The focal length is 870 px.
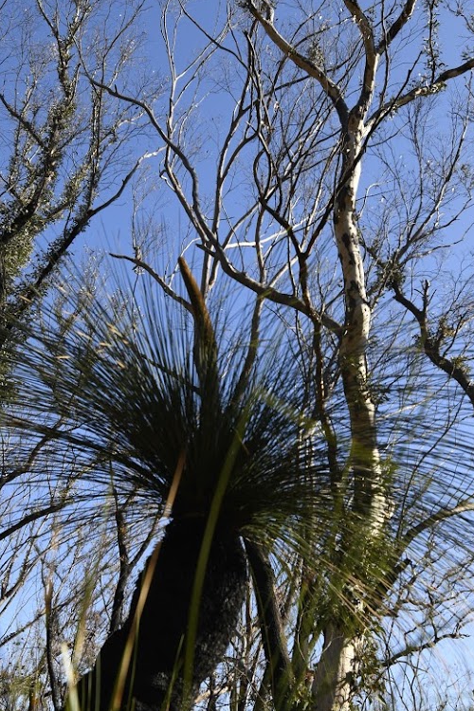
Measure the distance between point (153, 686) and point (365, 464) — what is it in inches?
31.0

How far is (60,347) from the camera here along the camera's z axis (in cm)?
234

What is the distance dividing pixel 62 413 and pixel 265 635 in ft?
5.15

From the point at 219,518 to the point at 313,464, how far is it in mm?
280

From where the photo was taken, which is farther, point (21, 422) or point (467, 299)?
point (467, 299)

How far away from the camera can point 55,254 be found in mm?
8589

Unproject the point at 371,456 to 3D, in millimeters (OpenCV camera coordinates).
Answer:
(356, 270, 2291)

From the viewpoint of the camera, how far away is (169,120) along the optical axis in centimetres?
937

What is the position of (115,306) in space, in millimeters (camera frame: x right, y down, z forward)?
(-337, -132, 2418)

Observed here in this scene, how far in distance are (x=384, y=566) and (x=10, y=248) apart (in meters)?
8.31

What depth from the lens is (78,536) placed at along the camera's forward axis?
2552mm

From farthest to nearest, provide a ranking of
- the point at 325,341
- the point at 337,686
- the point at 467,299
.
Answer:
the point at 467,299
the point at 325,341
the point at 337,686

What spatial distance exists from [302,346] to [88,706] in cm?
118

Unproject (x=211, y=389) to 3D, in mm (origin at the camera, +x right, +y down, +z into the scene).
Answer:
(-62, 86, 2155)

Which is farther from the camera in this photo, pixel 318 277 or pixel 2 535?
pixel 318 277

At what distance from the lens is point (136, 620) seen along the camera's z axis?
128 centimetres

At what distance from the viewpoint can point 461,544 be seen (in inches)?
86.9

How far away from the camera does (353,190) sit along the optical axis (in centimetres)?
617

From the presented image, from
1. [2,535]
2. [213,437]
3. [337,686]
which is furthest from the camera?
[337,686]

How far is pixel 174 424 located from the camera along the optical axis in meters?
2.16

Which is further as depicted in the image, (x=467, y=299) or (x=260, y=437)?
(x=467, y=299)

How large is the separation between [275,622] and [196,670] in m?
1.68

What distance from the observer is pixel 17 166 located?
34.6ft
